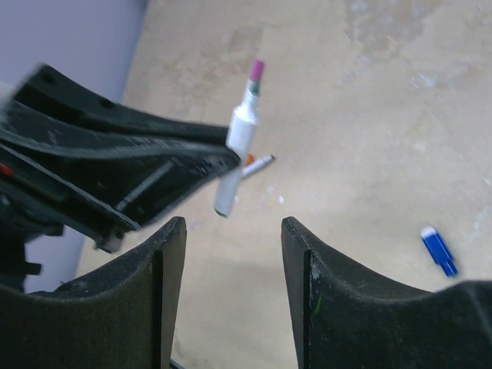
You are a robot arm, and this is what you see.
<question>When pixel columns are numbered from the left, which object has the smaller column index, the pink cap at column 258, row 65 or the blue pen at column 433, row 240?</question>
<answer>the pink cap</answer>
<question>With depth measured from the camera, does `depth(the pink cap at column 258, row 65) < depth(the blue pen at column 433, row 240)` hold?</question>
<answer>no</answer>
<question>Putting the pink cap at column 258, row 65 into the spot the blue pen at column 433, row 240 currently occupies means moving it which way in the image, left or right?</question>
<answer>right</answer>
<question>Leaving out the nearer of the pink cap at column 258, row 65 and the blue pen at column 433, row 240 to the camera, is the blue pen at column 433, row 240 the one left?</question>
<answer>no</answer>
